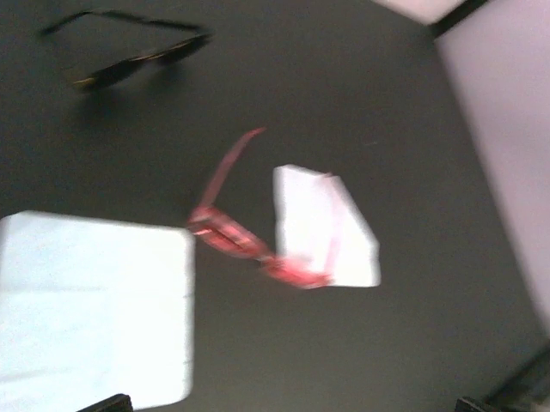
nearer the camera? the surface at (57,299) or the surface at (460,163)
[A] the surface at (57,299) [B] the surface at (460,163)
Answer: [A]
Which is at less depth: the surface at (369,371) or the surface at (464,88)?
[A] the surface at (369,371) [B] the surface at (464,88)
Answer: [A]
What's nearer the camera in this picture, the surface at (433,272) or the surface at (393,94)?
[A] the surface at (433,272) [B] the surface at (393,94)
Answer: [A]
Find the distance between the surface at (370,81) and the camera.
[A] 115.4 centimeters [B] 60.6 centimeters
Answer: [B]
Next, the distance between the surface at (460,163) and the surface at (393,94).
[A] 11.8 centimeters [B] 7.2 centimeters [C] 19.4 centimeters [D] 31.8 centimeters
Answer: [C]
